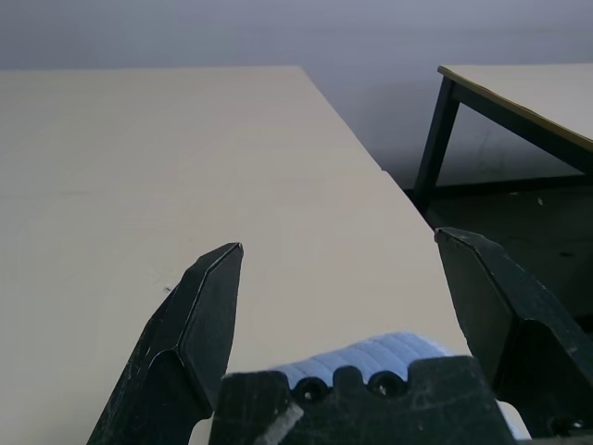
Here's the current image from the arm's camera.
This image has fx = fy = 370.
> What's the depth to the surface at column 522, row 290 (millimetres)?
~82 mm
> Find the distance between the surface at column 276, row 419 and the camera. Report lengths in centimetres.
~6.1 cm
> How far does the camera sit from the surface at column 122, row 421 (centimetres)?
~6.2 cm
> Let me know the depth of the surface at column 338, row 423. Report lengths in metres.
~0.059 m
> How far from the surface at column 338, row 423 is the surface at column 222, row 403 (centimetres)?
~2.0 cm
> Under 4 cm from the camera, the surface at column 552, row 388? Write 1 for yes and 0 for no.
0
